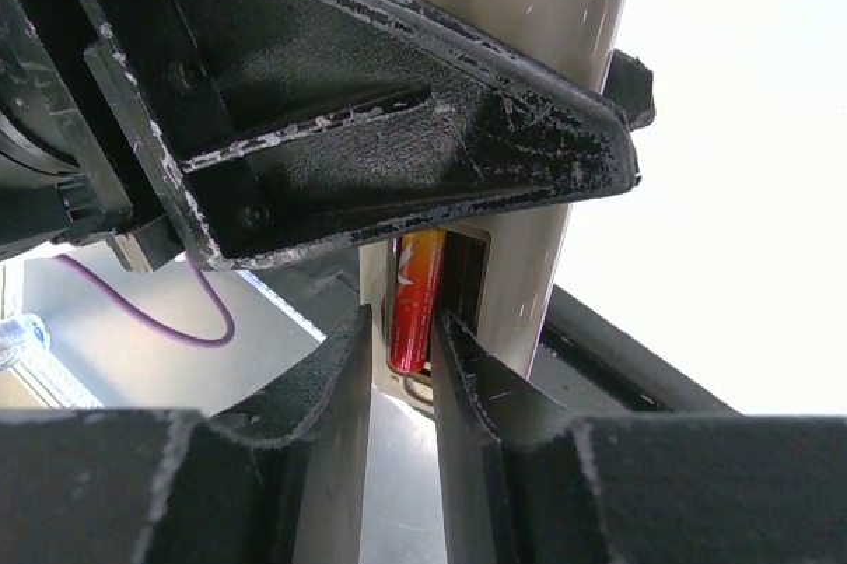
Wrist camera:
> Which way, and how far, should the hand shift sideways to be centered on the red battery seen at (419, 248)?
4 mm right
